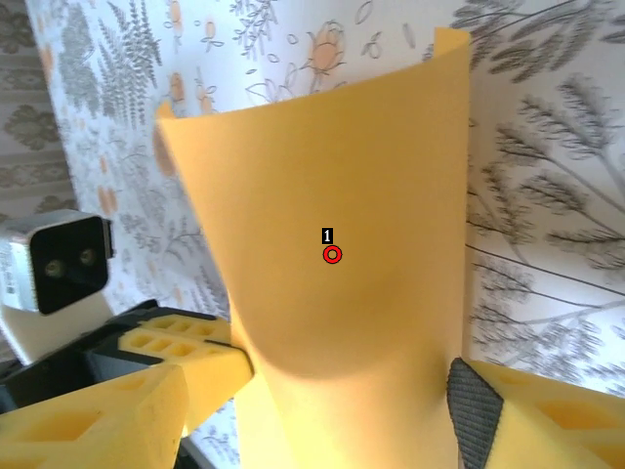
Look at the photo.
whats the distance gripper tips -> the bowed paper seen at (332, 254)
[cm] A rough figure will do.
3
